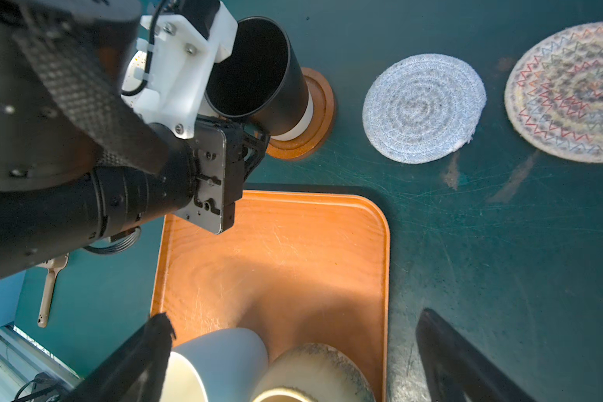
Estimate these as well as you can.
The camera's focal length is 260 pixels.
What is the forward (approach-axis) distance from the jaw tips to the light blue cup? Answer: 66 mm along the approach axis.
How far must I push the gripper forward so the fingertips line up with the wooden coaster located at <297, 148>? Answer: Around 229 mm forward.
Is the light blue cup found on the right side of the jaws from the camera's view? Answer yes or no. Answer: No.
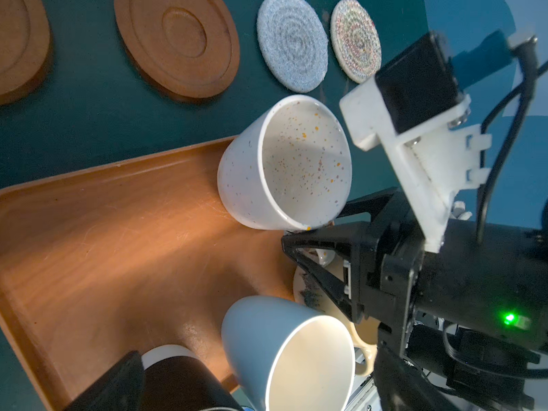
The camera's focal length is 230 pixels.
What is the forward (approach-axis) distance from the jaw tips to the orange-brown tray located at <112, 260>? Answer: 92 mm along the approach axis.
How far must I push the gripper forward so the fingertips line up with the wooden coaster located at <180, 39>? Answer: Around 190 mm forward.
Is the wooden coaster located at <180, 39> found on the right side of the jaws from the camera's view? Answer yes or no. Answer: No.
